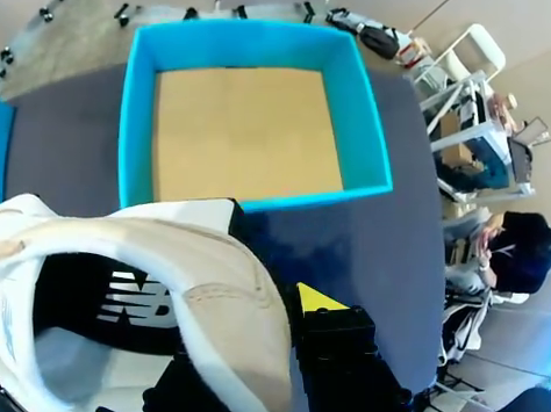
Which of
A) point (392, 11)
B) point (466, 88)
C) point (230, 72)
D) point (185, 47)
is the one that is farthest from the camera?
point (392, 11)

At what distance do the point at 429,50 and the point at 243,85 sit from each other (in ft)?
6.34

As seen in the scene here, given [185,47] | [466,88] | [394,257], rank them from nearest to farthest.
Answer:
[185,47] < [394,257] < [466,88]

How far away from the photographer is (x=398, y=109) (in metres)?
0.54

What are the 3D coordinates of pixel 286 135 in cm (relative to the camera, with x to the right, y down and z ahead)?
(2.1, -13.4, 45.1)

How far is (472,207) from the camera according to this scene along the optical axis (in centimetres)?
156.8

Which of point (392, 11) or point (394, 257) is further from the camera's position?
point (392, 11)

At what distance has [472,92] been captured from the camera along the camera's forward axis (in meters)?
0.89

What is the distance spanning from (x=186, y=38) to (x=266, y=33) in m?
0.14

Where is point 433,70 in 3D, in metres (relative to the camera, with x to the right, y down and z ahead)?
(1.429, -1.215, 1.626)

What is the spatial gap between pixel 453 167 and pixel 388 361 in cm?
113.1

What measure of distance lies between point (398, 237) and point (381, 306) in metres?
0.16

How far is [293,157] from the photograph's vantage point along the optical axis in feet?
1.48

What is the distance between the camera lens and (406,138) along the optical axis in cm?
53.6

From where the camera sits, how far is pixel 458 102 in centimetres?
101.5

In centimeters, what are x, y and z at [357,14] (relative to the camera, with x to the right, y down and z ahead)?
(64.6, -150.6, 141.5)

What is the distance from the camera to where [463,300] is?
0.91m

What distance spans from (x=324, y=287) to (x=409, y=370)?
0.42 meters

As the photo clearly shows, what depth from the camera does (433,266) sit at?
1.737 feet

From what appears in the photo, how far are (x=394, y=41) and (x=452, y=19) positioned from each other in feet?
1.86

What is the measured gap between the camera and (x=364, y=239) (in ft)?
1.57

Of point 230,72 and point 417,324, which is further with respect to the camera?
point 417,324

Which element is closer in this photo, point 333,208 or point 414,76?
point 333,208
